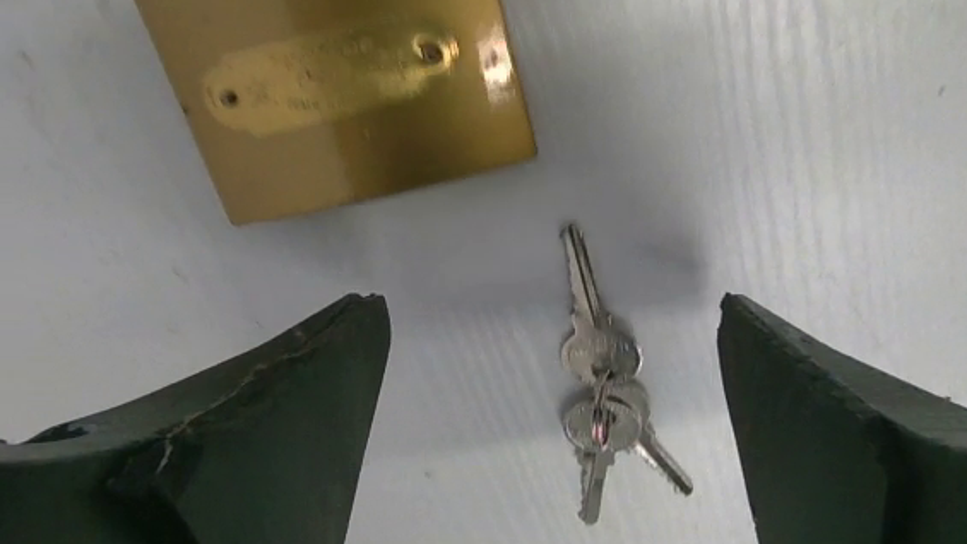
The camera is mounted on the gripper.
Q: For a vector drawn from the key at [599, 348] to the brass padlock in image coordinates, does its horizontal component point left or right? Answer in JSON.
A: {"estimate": "left"}
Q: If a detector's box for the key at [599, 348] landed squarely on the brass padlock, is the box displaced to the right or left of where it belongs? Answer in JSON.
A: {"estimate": "left"}
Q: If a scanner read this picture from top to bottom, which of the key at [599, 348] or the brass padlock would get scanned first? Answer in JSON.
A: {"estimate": "the brass padlock"}
